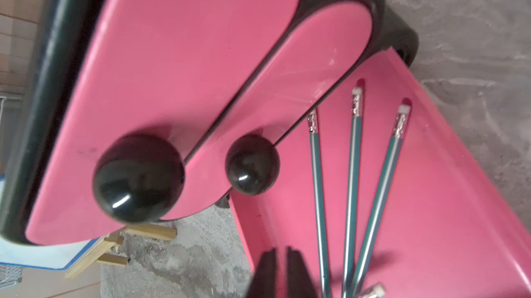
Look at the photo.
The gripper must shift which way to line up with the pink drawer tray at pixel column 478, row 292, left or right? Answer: Right
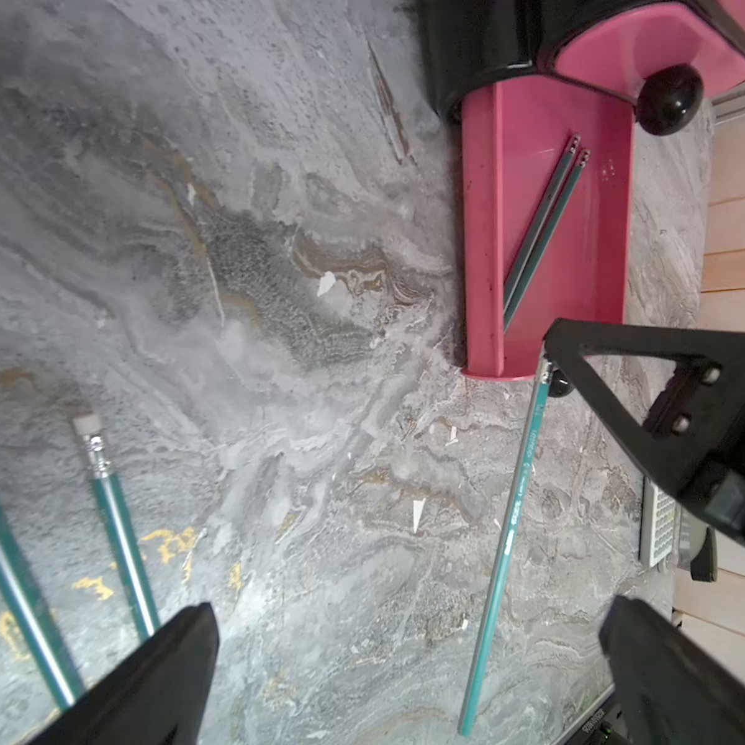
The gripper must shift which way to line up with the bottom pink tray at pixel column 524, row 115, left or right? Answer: Right
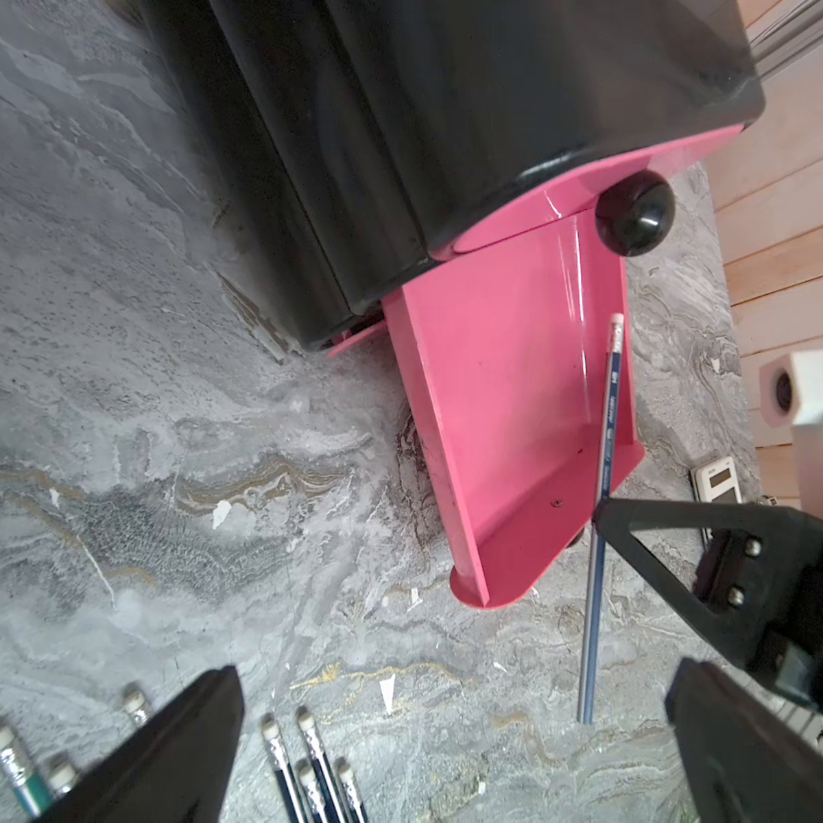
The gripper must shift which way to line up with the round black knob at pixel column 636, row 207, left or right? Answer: Right
